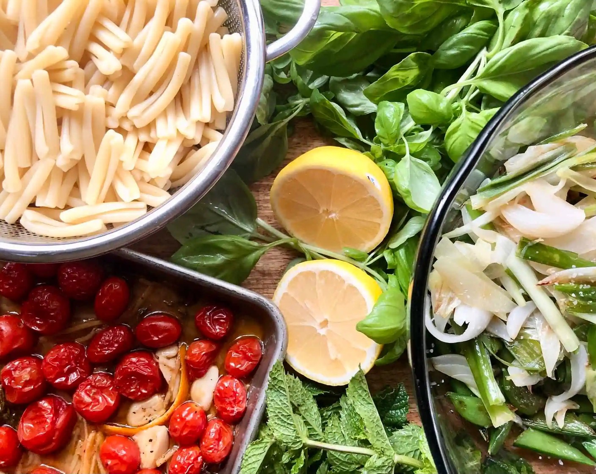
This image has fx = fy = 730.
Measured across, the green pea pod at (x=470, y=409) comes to 1.2 cm.
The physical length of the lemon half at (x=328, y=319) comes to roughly 6.8 cm.
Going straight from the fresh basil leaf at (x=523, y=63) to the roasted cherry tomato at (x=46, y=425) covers 30.5 cm.
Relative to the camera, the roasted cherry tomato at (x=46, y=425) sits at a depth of 37.6 cm.
